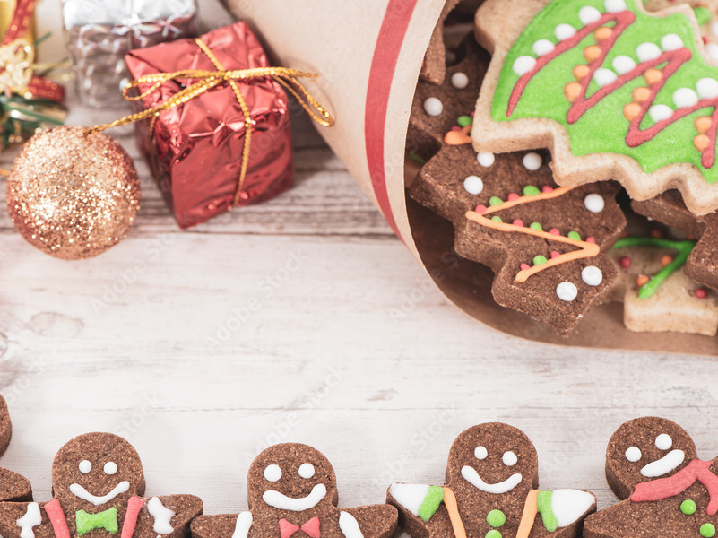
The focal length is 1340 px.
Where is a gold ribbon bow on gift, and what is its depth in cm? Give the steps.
Location: (215, 82)
Opposite edges: (86, 133), (332, 115)
Size in pixels = √((332 - 86)² + (133 - 115)²) = 247 px
Actual size ≈ 6.6 cm
Distance from the camera = focal length · actual size / size in pixels = 1340 · 6.6 / 247 = 35.8 cm
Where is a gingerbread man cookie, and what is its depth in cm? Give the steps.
Location: (296, 532)
Opposite edges: (192, 528), (393, 533)
Size in pixels = √((393 - 192)² + (533 - 528)²) = 201 px
Actual size ≈ 4.8 cm
Distance from the camera = focal length · actual size / size in pixels = 1340 · 4.8 / 201 = 32.0 cm
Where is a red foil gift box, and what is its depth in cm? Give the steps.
Location: (214, 127)
Opposite edges: (202, 36), (229, 208)
Size in pixels = √((229 - 202)² + (208 - 36)²) = 174 px
Actual size ≈ 4.7 cm
Distance from the camera = focal length · actual size / size in pixels = 1340 · 4.7 / 174 = 36.2 cm
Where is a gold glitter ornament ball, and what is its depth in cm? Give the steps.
Location: (72, 193)
Opposite edges: (14, 162), (131, 223)
Size in pixels = √((131 - 14)² + (223 - 162)²) = 132 px
Actual size ≈ 3.5 cm
Distance from the camera = focal length · actual size / size in pixels = 1340 · 3.5 / 132 = 35.5 cm
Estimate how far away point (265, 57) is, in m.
0.366
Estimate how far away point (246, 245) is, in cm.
37.9
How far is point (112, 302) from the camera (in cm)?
36.7
